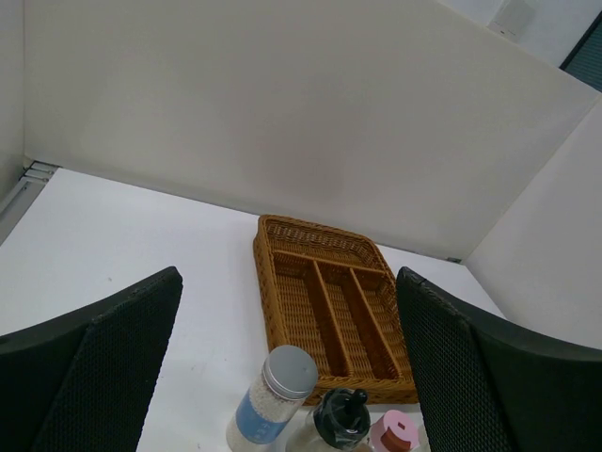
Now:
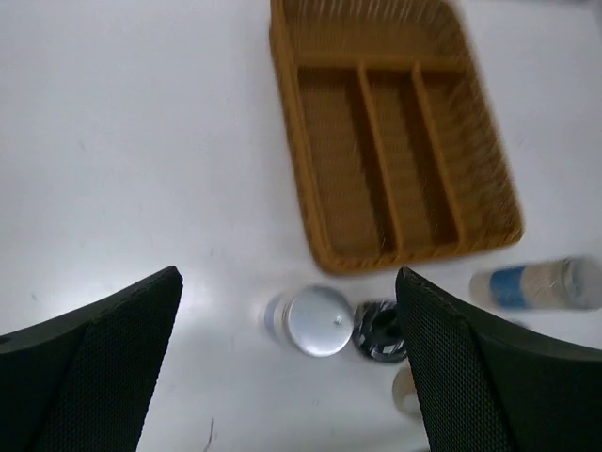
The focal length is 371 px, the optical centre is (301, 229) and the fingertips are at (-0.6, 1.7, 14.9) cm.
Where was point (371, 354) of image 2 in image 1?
[335, 440]
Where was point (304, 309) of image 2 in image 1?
[280, 358]
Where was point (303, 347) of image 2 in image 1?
[277, 386]
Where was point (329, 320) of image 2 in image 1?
[299, 366]
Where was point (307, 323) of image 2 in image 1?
[281, 367]
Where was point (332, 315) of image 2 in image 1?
[301, 363]
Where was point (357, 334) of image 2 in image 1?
[320, 420]
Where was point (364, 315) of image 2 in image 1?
[324, 398]
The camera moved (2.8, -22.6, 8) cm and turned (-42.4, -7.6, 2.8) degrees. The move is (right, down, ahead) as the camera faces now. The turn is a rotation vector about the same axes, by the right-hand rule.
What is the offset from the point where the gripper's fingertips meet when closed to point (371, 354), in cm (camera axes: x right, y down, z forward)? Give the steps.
Match in image 1: (335, 440)
Lens distortion: small
Without the rotation = (335, 440) rotated by (42.4, 7.6, -2.8) degrees = (384, 143)
Disparity in y = 143 − 354 = -211 px
Pixels from centre = 143 − 229 = -86 px
Depth = (focal length × move down − pixels from centre × move ahead) / disparity = (371 × (-22.6) − (-86) × 8) / (-211) = (-8384.6 − (-688)) / (-211) = -7696.6 / (-211) = 36.5 cm
Right of the camera = (x − centre x) × depth / focal length = (371 − 301) × 36.5 / 371 = 6.9 cm
Down from the camera = (y − centre y) × depth / focal length = (354 − 229) × 36.5 / 371 = 12.3 cm
From the fingertips = (right, down, depth) − fingertips = (6.9, 12.3, 36.5) − (-0.6, 1.7, 14.9) = (7.5, 10.6, 21.6) cm
Is that point where the fingertips would close? no
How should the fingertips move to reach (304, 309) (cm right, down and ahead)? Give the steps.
Match in image 1: (280, 358)
Lens distortion: small
Without the rotation = (280, 358) rotated by (42.4, 7.6, -2.8) degrees = (331, 69)
Disparity in y = 69 − 309 = -240 px
Pixels from centre = 69 − 229 = -160 px
Depth = (focal length × move down − pixels from centre × move ahead) / disparity = (371 × (-22.6) − (-160) × 8) / (-240) = (-8384.6 − (-1280)) / (-240) = -7104.6 / (-240) = 29.6 cm
Right of the camera = (x − centre x) × depth / focal length = (304 − 301) × 29.6 / 371 = 0.2 cm
Down from the camera = (y − centre y) × depth / focal length = (309 − 229) × 29.6 / 371 = 6.4 cm
From the fingertips = (right, down, depth) − fingertips = (0.2, 6.4, 29.6) − (-0.6, 1.7, 14.9) = (0.8, 4.7, 14.7) cm
Is that point where the fingertips would close? no
